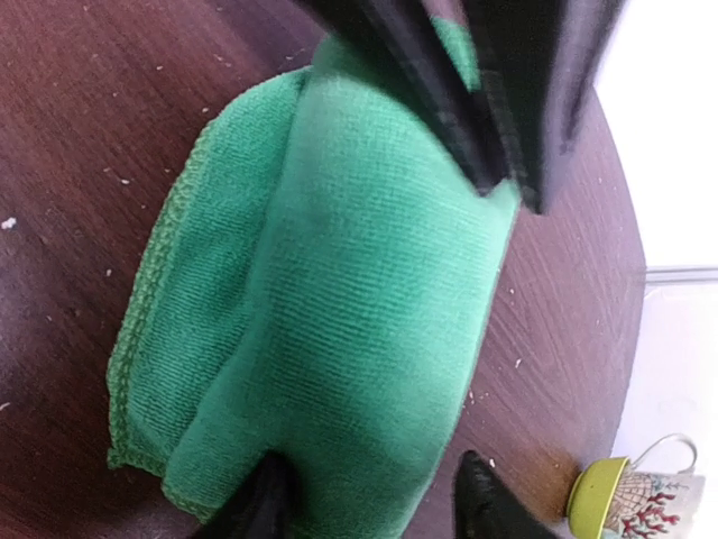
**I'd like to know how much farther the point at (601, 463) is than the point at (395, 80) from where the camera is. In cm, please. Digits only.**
25.7

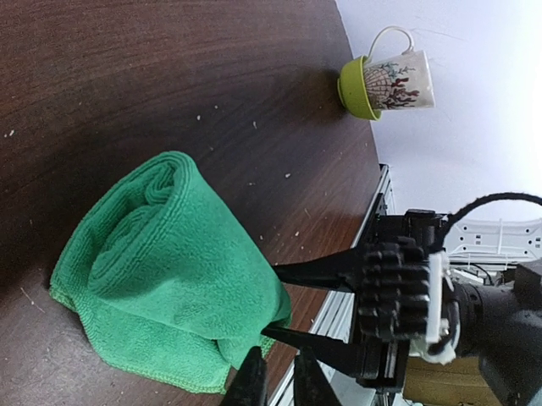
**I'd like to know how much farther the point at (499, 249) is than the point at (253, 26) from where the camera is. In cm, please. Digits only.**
10.8

